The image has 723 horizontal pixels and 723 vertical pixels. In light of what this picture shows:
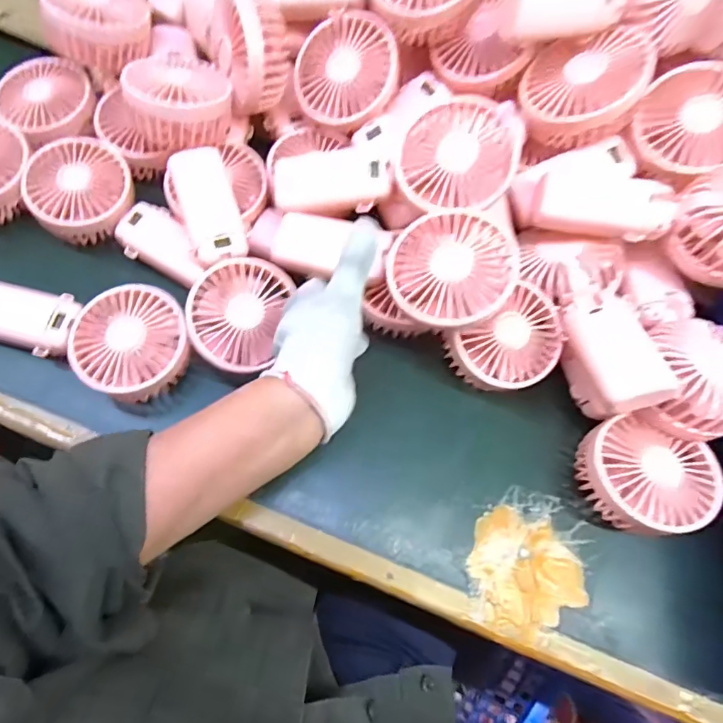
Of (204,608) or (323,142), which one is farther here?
(323,142)

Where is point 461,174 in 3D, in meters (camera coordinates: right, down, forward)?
(0.070, -0.138, 0.376)

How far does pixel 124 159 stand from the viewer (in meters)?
0.406

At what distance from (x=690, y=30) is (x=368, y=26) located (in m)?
0.258

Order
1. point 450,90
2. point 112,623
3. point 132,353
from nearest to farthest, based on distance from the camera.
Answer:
point 112,623, point 132,353, point 450,90

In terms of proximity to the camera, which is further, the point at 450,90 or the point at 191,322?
the point at 450,90

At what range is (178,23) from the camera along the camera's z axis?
481mm

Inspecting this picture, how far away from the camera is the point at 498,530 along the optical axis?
0.382m

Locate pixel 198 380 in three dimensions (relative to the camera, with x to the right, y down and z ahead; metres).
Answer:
(-0.145, 0.018, 0.403)

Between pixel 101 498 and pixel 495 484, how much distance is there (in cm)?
28.9

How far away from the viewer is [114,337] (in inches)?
13.46

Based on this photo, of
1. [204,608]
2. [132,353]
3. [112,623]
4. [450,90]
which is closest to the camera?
[112,623]

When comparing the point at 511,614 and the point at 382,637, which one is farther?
the point at 382,637

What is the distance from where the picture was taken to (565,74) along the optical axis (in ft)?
1.333

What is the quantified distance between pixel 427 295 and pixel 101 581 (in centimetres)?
27.1

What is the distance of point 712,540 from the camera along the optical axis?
0.410 m

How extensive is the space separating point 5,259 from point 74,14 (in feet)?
0.707

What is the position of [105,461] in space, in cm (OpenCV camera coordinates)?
(-14.7, 5.7, 25.6)

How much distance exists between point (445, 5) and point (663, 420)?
1.146 ft

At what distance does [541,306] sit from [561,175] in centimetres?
10.8

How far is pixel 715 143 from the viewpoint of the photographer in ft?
1.345

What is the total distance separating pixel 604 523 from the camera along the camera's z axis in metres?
0.396

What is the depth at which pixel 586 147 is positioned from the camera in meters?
0.427
